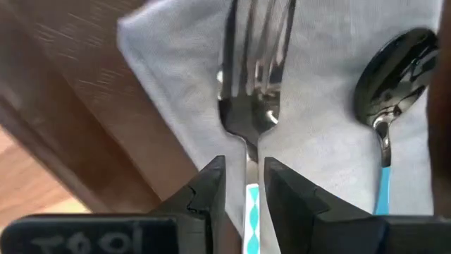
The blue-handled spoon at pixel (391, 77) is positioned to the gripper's right.
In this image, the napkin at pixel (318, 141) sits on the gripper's right.
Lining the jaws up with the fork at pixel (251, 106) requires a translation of 0.1 cm right and 3.0 cm up.
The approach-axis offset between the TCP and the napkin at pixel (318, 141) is 1.3 cm.
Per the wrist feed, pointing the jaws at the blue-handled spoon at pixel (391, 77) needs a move up.
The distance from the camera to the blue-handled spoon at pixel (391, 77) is 9.9 cm.
